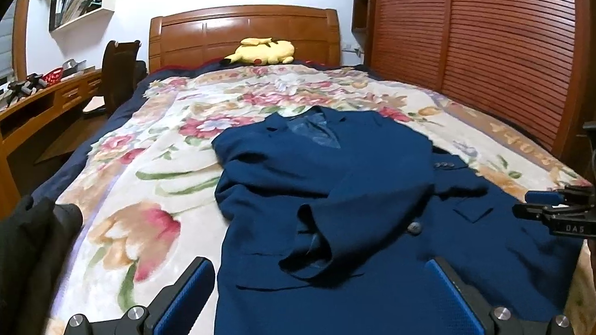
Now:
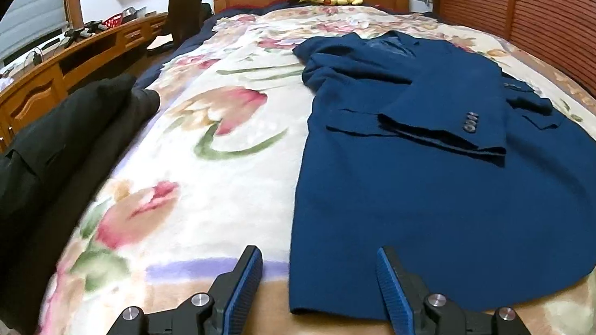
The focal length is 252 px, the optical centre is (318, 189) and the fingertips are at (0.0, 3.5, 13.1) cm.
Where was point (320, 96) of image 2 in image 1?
[230, 237]
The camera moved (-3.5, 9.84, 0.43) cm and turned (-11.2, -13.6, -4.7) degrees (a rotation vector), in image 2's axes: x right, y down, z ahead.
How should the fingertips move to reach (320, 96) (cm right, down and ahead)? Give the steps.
Match in image 1: (230, 237)
Lens distortion: too large to triangulate
Estimated depth ~ 26.6 cm
Right of the camera ~ 0.2 cm
Down from the camera ~ -10.4 cm
Offset = (right, down, depth) - fingertips = (0.2, -10.4, 26.6) - (0.0, 3.5, 13.1) = (0.2, -13.9, 13.5) cm
Between the fingers? no
